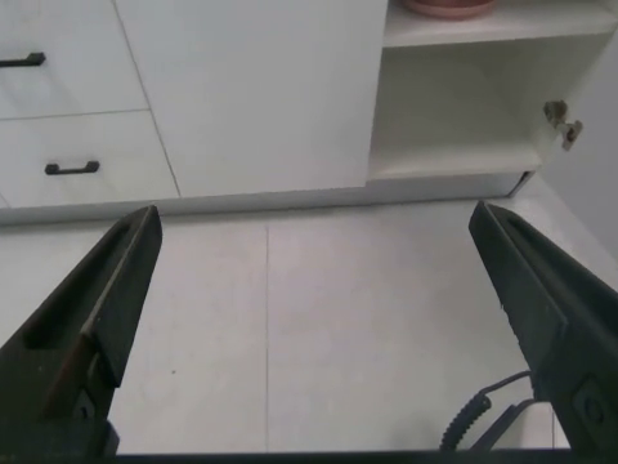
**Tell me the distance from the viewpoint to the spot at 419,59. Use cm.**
115.9 cm

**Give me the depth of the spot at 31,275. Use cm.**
85.5 cm

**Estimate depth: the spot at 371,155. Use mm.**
920 mm

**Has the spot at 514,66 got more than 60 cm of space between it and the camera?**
yes

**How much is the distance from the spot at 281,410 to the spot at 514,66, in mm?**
863 mm

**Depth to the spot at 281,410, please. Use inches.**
27.1 in

